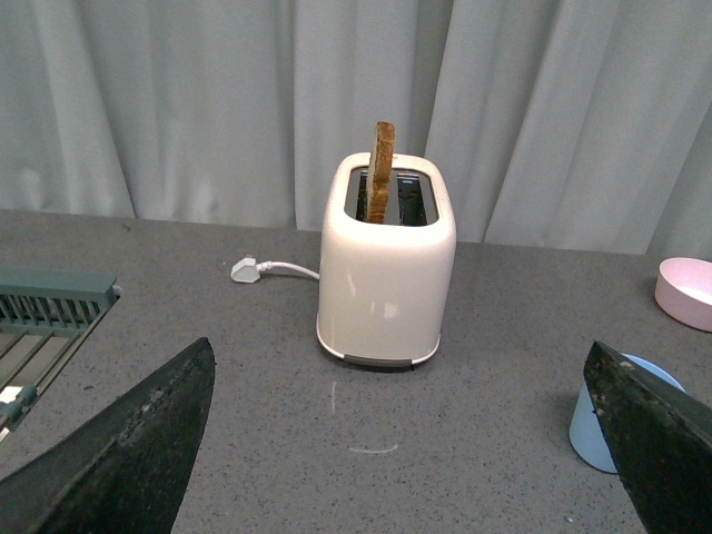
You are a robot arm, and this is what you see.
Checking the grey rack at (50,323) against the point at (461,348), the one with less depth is the point at (461,348).
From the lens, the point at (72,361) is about 0.467 meters away.
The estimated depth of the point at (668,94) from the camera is 0.576 meters.
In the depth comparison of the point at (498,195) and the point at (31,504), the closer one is the point at (31,504).
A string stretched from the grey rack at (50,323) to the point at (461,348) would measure 0.539 meters.
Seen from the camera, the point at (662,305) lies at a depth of 0.591 meters.
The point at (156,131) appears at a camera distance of 0.657 meters.
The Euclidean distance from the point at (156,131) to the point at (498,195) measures 0.520 meters.
